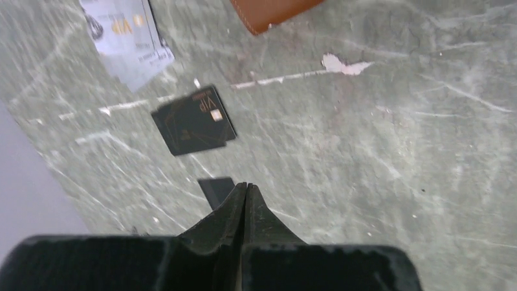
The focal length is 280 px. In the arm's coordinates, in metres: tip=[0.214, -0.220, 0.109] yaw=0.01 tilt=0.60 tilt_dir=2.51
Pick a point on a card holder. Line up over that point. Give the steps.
Card holder: pixel (261, 13)
Going straight down, the gripper lands at: (311, 123)
Offset right in the picture ≈ -0.036 m
Offset up in the picture ≈ 0.078 m
Picture right, in the arm's axes = (cos(yaw), sin(yaw)) = (cos(0.01), sin(0.01)) = (1.000, 0.010)
Picture up, in the arm's axes = (-sin(yaw), cos(yaw)) = (-0.010, 1.000)
Move = offset right × picture right + offset up × picture up = -0.036 × (1.000, 0.010) + 0.078 × (-0.010, 1.000) = (-0.037, 0.078) m
Target = tip + move = (0.214, -0.220) + (-0.037, 0.078) = (0.177, -0.142) m
Length of the move = √((-0.037)² + 0.078²) = 0.086 m
Lined up before the move (within 0.02 m)? 0.086 ≥ 0.02, so no
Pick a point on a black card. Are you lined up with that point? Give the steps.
Black card: pixel (192, 120)
Going straight down, the gripper lands at: (311, 123)
Offset right in the picture ≈ -0.122 m
Offset up in the picture ≈ -0.022 m
Picture right, in the arm's axes = (cos(yaw), sin(yaw)) = (cos(0.01), sin(0.01)) = (1.000, 0.010)
Picture up, in the arm's axes = (-sin(yaw), cos(yaw)) = (-0.010, 1.000)
Move = offset right × picture right + offset up × picture up = -0.122 × (1.000, 0.010) + (-0.022) × (-0.010, 1.000) = (-0.122, -0.023) m
Target = tip + move = (0.214, -0.220) + (-0.122, -0.023) = (0.092, -0.243) m
Length of the move = √((-0.122)² + (-0.023)²) = 0.124 m
Lined up (within 0.02 m)? 0.124 ≥ 0.02, so no
